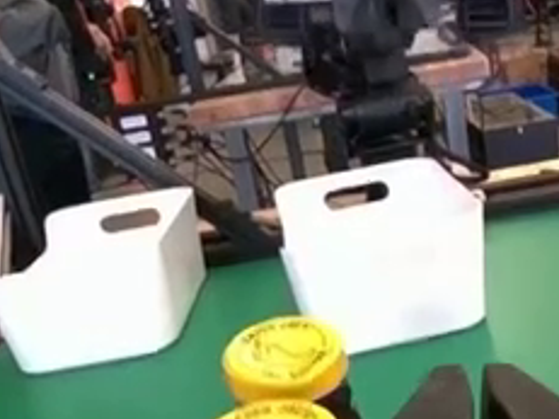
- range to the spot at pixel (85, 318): 64 cm
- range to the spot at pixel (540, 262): 64 cm
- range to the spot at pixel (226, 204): 83 cm
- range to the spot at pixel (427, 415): 8 cm
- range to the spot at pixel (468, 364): 50 cm
